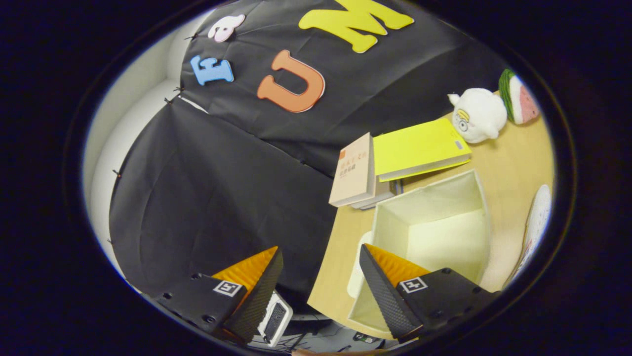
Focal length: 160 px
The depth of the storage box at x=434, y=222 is 29.1 cm.
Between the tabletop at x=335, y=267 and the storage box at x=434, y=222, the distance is 36.7 cm.
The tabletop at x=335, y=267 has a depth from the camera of 47.9 cm.
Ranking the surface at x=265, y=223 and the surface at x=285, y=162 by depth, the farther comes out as the surface at x=285, y=162.
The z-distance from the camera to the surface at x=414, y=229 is 32.5 cm.
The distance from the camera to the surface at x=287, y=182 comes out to 82.7 cm.
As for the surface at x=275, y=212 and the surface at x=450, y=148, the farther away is the surface at x=275, y=212.
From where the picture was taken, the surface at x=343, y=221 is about 59.9 cm away.
